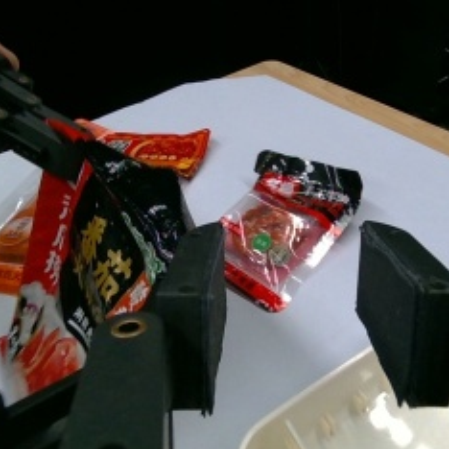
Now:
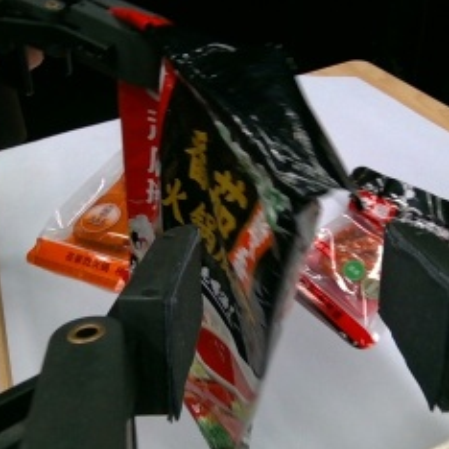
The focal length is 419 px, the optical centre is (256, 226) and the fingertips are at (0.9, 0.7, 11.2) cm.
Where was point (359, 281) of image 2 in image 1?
[267, 251]
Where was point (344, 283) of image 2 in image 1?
[254, 255]
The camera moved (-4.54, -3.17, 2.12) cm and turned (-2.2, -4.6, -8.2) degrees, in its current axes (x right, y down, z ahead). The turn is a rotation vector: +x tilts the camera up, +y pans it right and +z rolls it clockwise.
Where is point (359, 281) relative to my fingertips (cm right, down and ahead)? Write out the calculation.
Same point in image 1: (267, 251)
Lens distortion: small
With the camera's turn undone = (267, 251) rotated by (2.2, 4.6, 8.2) degrees = (298, 239)
Parallax in x = 298 - 359 = -61 px
Pixels from centre = 298 - 256 = 42 px
Depth = (focal length * move right - pixels from centre * move ahead) / parallax = (419 * (-4.54) - 42 * 2.12) / (-61) = (-1902.26 - 89.04) / (-61) = -1991.3 / (-61) = 32.6 cm
Right of the camera = (x - centre x) * depth / focal length = (359 - 256) * 32.6 / 419 = 8.0 cm
Down from the camera = (y - centre y) * depth / focal length = (281 - 226) * 32.6 / 419 = 4.3 cm
Offset = (right, down, depth) - fingertips = (8.0, 4.3, 32.6) - (0.9, 0.7, 11.2) = (7.1, 3.6, 21.4) cm
Between the fingers? no
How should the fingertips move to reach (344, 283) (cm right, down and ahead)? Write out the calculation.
Same point in image 1: (254, 255)
Lens distortion: small
With the camera's turn undone = (254, 255) rotated by (2.2, 4.6, 8.2) degrees = (285, 241)
Parallax in x = 285 - 344 = -59 px
Pixels from centre = 285 - 256 = 29 px
Depth = (focal length * move right - pixels from centre * move ahead) / parallax = (419 * (-4.54) - 29 * 2.12) / (-59) = (-1902.26 - 61.48) / (-59) = -1963.74 / (-59) = 33.3 cm
Right of the camera = (x - centre x) * depth / focal length = (344 - 256) * 33.3 / 419 = 7.0 cm
Down from the camera = (y - centre y) * depth / focal length = (283 - 226) * 33.3 / 419 = 4.5 cm
Offset = (right, down, depth) - fingertips = (7.0, 4.5, 33.3) - (0.9, 0.7, 11.2) = (6.1, 3.8, 22.1) cm
Between the fingers? no
